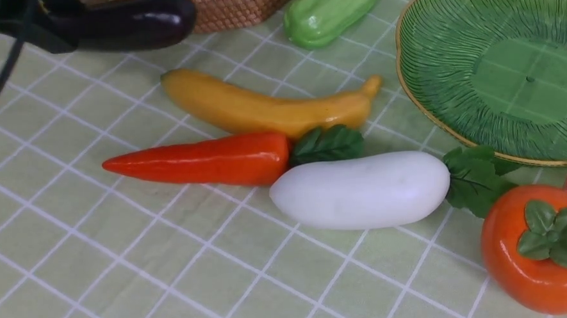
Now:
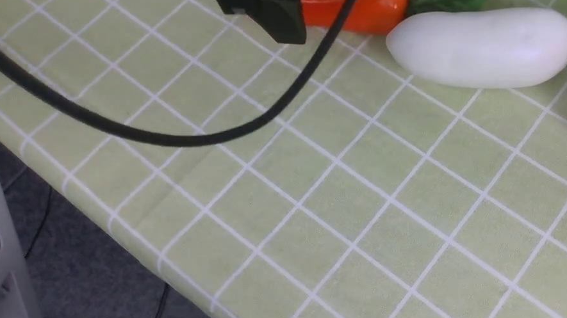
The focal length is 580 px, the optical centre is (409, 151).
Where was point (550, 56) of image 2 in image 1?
[426, 194]
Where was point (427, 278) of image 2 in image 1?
out of view
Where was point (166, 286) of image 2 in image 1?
out of view
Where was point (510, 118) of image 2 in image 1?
[397, 256]
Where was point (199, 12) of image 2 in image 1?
[79, 180]
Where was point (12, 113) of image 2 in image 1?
out of view
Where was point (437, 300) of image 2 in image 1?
out of view
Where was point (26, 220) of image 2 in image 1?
out of view
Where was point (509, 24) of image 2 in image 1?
[384, 169]
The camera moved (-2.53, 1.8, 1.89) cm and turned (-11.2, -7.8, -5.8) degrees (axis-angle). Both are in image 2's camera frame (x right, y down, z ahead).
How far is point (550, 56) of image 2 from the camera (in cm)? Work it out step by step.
Same point in image 1: (426, 194)
Lens distortion: small
Corrected for the turn = (426, 194) rotated by (11.2, 7.8, 5.8) degrees = (507, 86)
Parallax in x = 507 - 550 = -43 px
Pixels from centre = 507 - 409 = 98 px
Depth = (focal length * move right - pixels from centre * move ahead) / parallax = (580 * (-2.53) - 98 * 1.89) / (-43) = (-1467.4 - 185.22) / (-43) = -1652.62 / (-43) = 38.4 cm
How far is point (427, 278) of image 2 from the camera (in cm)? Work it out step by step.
Same point in image 1: out of view, so can't triangulate
Depth by eye ≈ 36.5 cm
